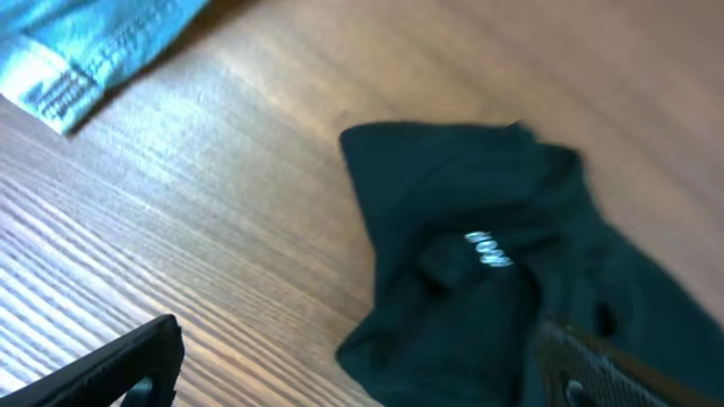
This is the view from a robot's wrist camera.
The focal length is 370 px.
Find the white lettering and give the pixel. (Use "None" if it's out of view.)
column 488, row 249
